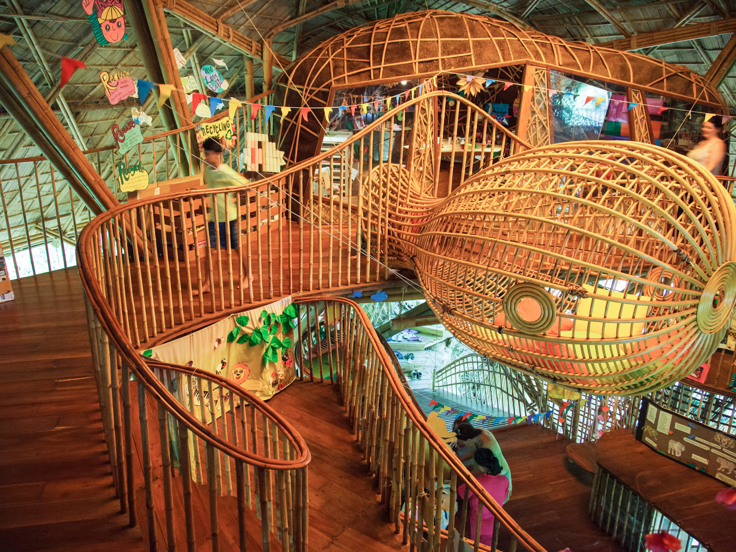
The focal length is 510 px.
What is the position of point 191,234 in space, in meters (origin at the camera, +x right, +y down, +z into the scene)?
(-1.50, -0.35, 4.27)

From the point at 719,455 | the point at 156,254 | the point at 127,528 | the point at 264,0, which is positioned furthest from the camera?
the point at 264,0

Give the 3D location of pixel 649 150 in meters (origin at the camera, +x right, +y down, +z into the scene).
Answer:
(1.34, -0.60, 2.43)

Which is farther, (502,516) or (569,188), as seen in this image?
(569,188)

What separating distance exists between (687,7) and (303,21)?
6565mm

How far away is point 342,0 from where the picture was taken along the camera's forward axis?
9.19 metres

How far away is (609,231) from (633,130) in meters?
3.72

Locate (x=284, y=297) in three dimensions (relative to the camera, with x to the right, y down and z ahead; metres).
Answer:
(-0.65, 0.17, 3.92)

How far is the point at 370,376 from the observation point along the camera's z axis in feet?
10.6

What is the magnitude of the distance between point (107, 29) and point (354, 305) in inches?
110

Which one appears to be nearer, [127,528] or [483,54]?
[127,528]

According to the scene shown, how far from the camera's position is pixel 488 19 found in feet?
22.3

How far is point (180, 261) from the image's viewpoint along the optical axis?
426cm

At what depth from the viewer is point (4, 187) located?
9761mm

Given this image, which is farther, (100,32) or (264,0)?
(264,0)

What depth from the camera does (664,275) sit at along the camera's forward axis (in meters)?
2.68

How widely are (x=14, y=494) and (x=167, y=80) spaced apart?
152 inches

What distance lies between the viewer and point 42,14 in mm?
6275

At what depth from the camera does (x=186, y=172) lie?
5.66 metres

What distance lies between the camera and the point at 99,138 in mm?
10837

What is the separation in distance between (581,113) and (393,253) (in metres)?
3.96

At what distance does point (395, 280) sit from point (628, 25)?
8246 millimetres

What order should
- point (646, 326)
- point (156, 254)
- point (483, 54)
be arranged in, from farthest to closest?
point (483, 54) → point (156, 254) → point (646, 326)
